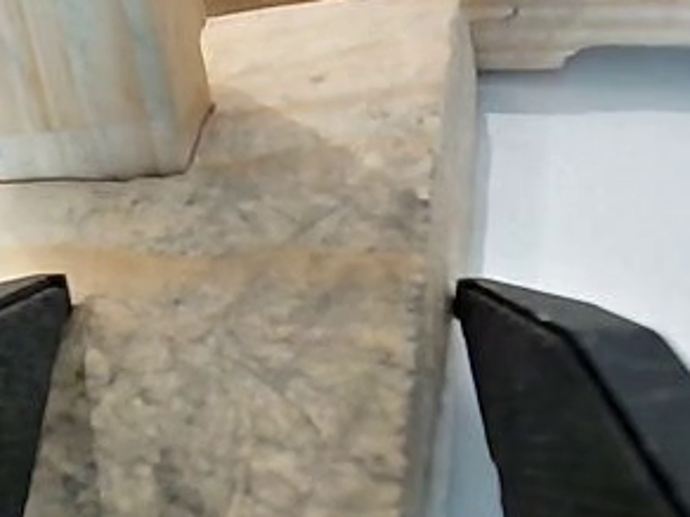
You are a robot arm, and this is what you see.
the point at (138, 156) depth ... 10.8 cm
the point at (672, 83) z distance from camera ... 13.8 cm
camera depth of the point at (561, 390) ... 7.3 cm
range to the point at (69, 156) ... 10.9 cm
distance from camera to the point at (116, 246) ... 10.3 cm
